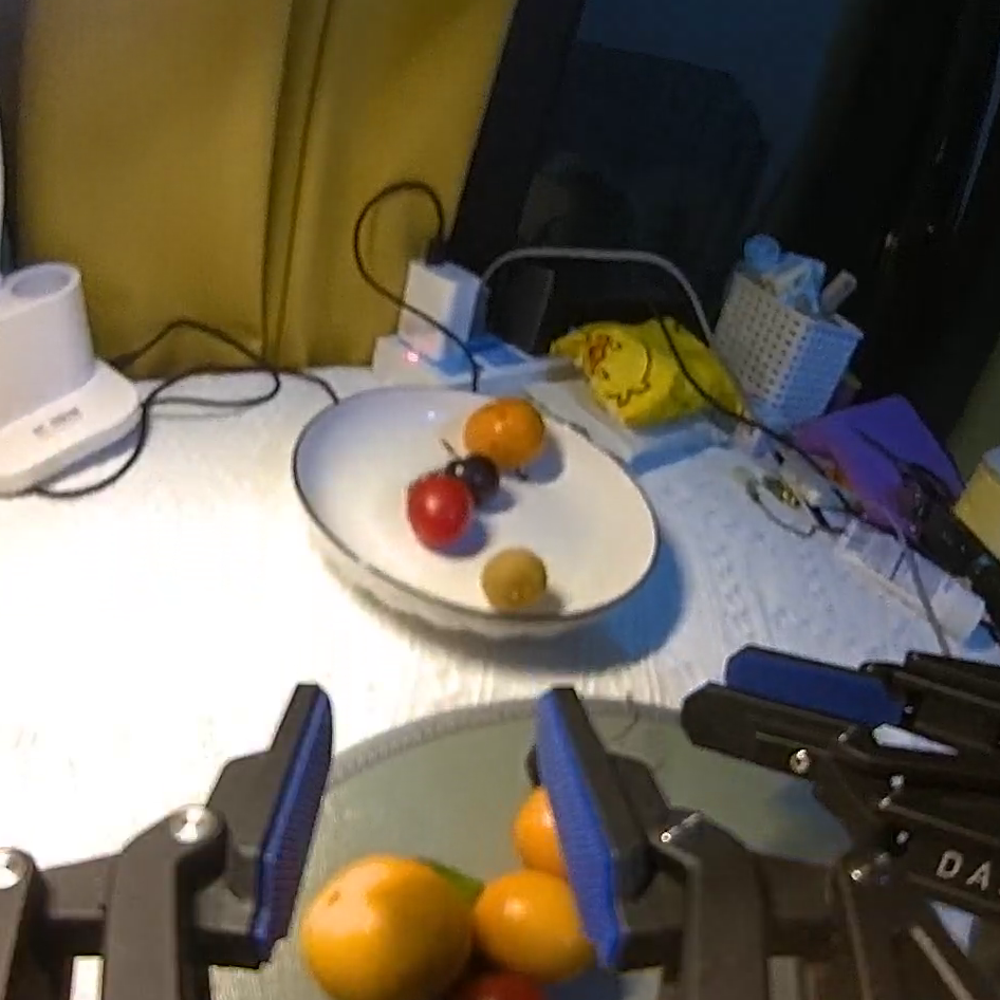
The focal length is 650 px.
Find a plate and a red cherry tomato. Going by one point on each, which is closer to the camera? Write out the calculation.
Plate: at (572, 507), depth ≈ 34.5 cm
Red cherry tomato: at (437, 503), depth ≈ 28.3 cm
Depths: 28.3 < 34.5
Closer: red cherry tomato
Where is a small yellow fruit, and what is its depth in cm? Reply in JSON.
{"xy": [525, 913], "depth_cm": 15.0}
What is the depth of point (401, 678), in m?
0.243
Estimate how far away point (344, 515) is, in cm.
29.5
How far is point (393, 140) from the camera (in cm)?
31.9
